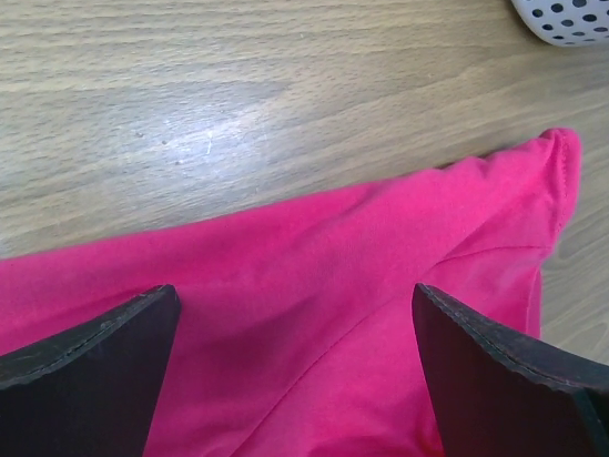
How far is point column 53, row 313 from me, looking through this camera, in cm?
14.4

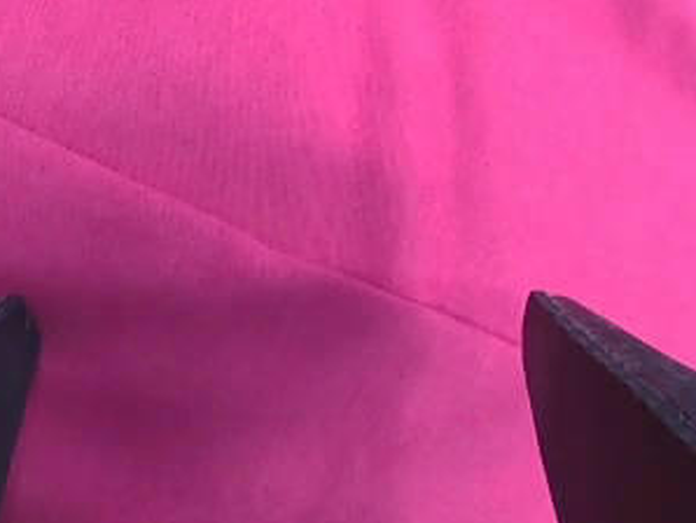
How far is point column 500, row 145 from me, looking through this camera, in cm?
18.4

